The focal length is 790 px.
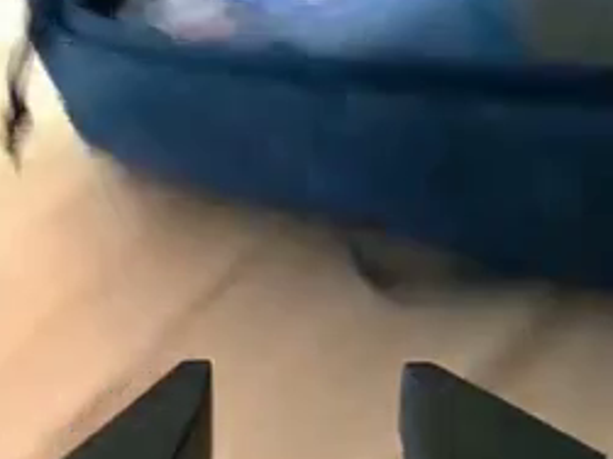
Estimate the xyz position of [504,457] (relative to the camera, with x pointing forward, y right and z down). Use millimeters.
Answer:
(75, 18, 21)

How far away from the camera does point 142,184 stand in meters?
0.309

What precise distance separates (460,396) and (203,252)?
0.200 meters

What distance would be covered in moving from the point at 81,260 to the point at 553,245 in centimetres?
17.1

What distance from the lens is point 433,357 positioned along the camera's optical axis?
0.240 m

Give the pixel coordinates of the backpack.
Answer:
(550, 174)

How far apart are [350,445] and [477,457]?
0.157 m

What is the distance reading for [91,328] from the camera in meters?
0.273

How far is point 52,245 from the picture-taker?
30.1 centimetres

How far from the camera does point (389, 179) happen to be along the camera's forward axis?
8.12 inches

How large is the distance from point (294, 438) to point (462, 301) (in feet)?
0.219

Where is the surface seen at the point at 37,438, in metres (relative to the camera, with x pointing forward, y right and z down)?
(0.252, -0.089, 0.069)

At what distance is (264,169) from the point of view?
0.225m

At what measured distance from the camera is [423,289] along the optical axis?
25.4 centimetres

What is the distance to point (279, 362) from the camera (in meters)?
0.250
